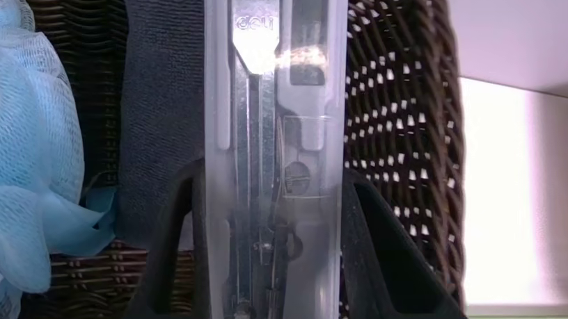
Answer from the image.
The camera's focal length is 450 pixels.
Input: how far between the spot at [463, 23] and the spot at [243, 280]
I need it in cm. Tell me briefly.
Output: My estimate is 21.8 cm.
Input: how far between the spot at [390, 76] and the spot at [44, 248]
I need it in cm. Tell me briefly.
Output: My estimate is 16.4 cm.
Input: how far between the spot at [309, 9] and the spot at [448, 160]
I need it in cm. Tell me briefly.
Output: My estimate is 9.6 cm.
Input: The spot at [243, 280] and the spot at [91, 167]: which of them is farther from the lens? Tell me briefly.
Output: The spot at [91, 167] is deeper.
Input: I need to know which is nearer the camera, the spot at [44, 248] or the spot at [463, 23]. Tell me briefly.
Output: The spot at [44, 248], by the look of it.
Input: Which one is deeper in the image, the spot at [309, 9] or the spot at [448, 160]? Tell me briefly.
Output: The spot at [448, 160] sits farther back.
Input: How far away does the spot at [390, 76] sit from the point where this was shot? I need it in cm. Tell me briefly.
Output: I'd say 21.7 cm.
